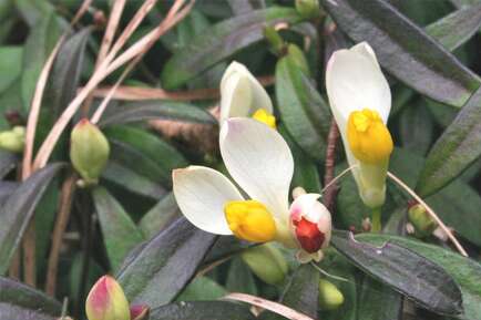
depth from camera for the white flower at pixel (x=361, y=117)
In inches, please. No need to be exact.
6
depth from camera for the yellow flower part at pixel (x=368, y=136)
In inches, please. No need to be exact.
6
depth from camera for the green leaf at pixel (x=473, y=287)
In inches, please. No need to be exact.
6
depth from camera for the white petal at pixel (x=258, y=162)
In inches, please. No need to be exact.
6
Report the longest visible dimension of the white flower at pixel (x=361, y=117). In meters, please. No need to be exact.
0.02
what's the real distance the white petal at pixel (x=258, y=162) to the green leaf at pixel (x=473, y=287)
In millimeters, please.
30
